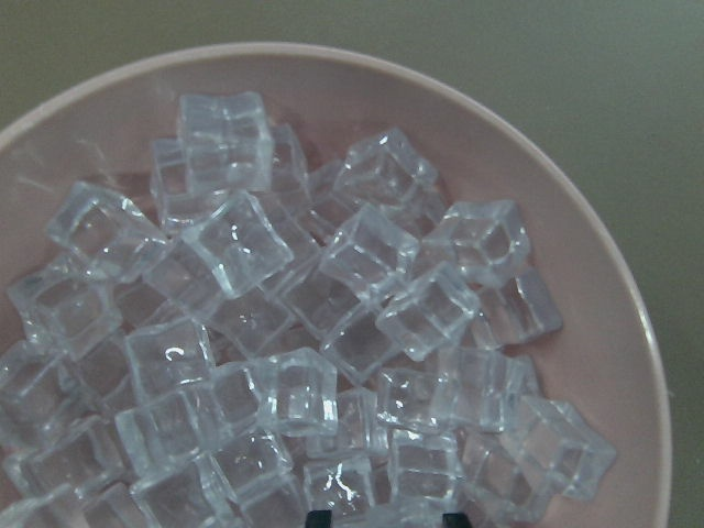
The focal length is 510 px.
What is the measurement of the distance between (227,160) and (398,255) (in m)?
0.062

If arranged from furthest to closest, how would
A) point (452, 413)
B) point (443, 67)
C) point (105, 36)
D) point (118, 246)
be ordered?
point (443, 67) → point (105, 36) → point (452, 413) → point (118, 246)

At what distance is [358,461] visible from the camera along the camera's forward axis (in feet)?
0.566

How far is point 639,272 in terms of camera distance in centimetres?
25.1

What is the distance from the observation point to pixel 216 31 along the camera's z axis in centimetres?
23.1

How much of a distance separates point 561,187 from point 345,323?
7.9 cm

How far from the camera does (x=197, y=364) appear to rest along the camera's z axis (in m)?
0.165

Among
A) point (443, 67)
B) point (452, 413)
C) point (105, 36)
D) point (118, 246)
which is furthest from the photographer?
point (443, 67)

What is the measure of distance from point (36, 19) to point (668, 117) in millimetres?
305

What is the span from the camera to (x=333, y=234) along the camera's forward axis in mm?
171

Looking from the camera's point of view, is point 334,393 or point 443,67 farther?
point 443,67

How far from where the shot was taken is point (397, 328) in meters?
0.168

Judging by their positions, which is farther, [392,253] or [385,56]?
[385,56]

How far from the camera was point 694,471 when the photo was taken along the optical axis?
0.796ft

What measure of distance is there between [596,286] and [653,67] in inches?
7.07

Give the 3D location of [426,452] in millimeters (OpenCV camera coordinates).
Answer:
(25, 63, 172)

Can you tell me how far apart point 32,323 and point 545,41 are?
0.255 meters

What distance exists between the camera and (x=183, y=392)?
0.531 ft

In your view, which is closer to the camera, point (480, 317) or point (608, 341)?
point (608, 341)

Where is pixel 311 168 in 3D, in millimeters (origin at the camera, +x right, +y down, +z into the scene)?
(-14, -33, 170)

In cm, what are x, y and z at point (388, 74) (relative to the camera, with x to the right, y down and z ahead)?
(1.0, -5.2, 13.7)

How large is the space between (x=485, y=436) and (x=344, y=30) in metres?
0.188

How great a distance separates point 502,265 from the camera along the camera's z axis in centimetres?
16.6
